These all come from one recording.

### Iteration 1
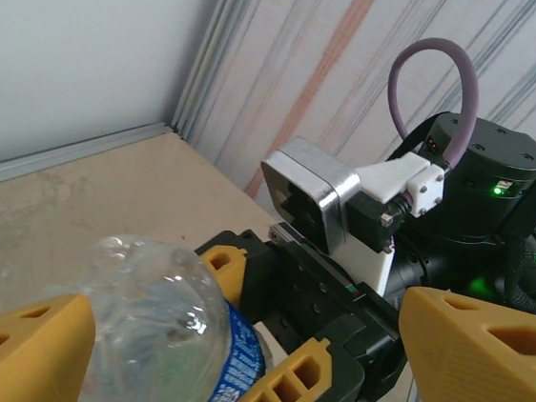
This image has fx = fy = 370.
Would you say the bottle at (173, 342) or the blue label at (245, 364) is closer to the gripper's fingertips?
bottle

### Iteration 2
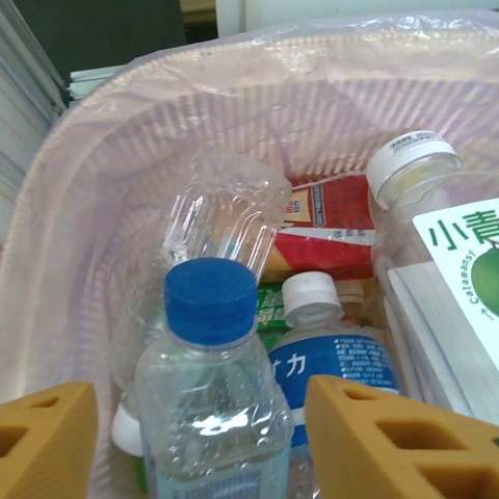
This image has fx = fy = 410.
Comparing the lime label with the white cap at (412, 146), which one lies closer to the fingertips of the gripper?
lime label
